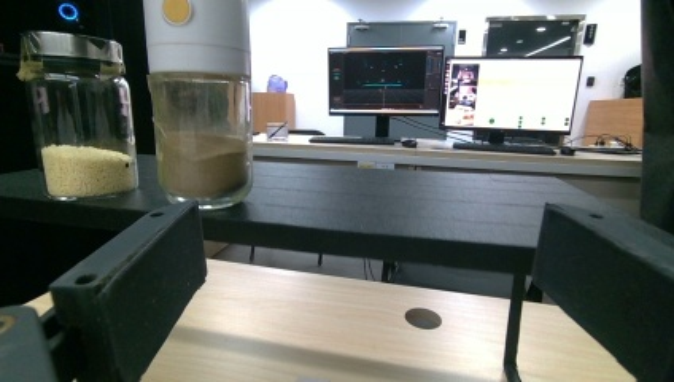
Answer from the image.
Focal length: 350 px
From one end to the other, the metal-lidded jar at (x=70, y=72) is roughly 103 mm.
